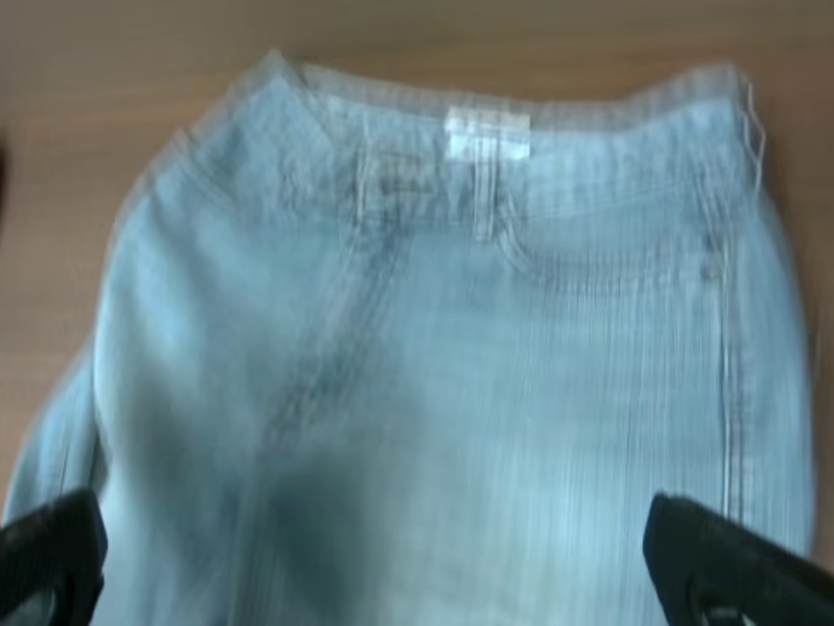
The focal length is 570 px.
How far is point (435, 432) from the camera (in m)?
0.300
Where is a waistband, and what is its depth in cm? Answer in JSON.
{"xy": [386, 150], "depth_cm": 37.1}
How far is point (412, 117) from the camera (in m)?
0.376
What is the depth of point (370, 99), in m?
0.398
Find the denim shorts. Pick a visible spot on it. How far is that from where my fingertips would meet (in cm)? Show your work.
Where the fingertips would meet: at (386, 518), depth ≈ 9.5 cm
Denim shorts: at (449, 339), depth ≈ 31.6 cm
Ahead = object depth - fingertip depth = 31.6 - 9.5 = 22.1 cm
Right of the fingertips ≈ 3.5 cm
Down from the fingertips ≈ -1.9 cm
Straight-line distance = sqrt(ahead^2 + right^2 + down^2) = sqrt(22.1^2 + 3.5^2 + (-1.9)^2) = 22.5 cm
